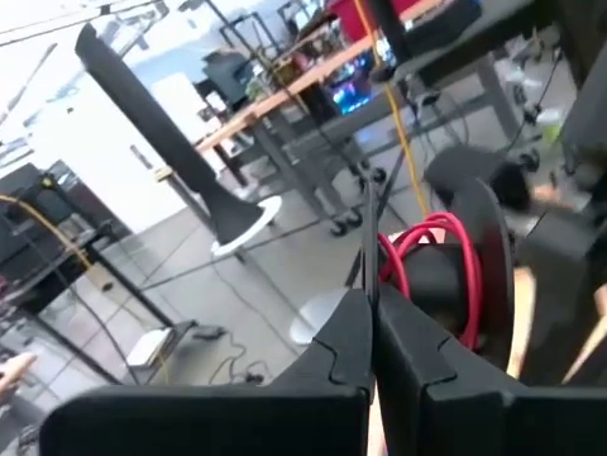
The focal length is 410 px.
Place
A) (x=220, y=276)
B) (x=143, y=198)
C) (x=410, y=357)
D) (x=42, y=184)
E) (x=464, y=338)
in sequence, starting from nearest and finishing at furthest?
(x=410, y=357) → (x=464, y=338) → (x=42, y=184) → (x=220, y=276) → (x=143, y=198)

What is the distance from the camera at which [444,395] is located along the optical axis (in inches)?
2.13

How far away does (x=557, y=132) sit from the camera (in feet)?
6.320

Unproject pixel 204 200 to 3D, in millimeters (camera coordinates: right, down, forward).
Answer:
(-422, -116, 1796)

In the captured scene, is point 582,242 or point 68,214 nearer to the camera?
point 582,242

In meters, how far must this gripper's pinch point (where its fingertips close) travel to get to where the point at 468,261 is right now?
0.032

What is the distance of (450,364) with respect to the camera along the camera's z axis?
2.43 inches

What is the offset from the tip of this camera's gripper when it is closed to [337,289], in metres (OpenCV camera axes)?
(0.173, 0.324, 2.179)

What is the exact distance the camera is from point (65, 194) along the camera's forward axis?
2.343m

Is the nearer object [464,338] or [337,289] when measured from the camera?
[464,338]

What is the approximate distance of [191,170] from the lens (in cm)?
173.7

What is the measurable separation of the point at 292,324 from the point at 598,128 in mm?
2170

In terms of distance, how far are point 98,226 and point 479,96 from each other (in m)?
2.214

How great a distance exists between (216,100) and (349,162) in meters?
1.246

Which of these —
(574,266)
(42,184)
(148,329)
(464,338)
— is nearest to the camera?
(464,338)

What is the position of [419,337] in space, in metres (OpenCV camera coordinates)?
(0.021, 0.020, 0.072)

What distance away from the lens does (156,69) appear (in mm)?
4783

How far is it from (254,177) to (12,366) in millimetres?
2342

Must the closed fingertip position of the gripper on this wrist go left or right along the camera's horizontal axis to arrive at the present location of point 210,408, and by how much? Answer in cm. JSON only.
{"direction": "left", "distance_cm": 2.7}

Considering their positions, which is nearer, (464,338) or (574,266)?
(464,338)

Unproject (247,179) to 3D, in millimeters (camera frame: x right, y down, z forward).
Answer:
(-509, -447, 3829)

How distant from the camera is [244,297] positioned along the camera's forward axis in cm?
292.5

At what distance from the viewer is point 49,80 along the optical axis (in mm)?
5055

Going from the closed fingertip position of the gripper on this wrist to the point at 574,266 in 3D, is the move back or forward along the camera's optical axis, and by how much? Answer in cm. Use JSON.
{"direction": "forward", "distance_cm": 3.0}

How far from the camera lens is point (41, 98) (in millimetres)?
5039

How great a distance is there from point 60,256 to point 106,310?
1692mm

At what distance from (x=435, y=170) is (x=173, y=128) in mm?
1652
